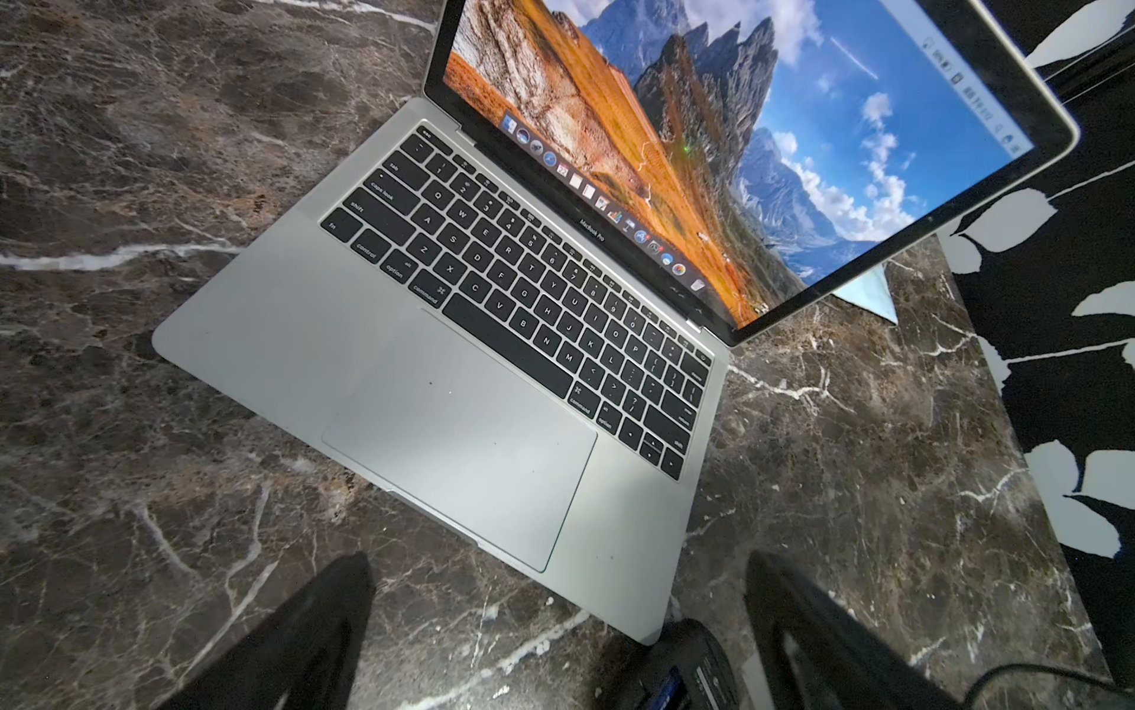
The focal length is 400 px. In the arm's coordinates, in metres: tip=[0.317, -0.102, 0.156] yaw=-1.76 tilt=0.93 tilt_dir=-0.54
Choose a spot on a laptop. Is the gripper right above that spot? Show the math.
Laptop: at (640, 171)
Going straight down, the gripper lands at: (447, 540)
Offset right in the picture ≈ 0.091 m
Offset up in the picture ≈ 0.210 m
Picture right, in the arm's axes = (cos(yaw), sin(yaw)) = (cos(-1.76), sin(-1.76)) = (-0.188, -0.982)
Picture up, in the arm's axes = (-sin(yaw), cos(yaw)) = (0.982, -0.188)
Move = offset right × picture right + offset up × picture up = 0.091 × (-0.188, -0.982) + 0.210 × (0.982, -0.188) = (0.189, -0.129) m
Target = tip + move = (0.317, -0.102) + (0.189, -0.129) = (0.506, -0.231) m
Length of the move = √(0.189² + (-0.129)²) = 0.229 m
Lined up (within 0.02 m)? 0.229 ≥ 0.02, so no
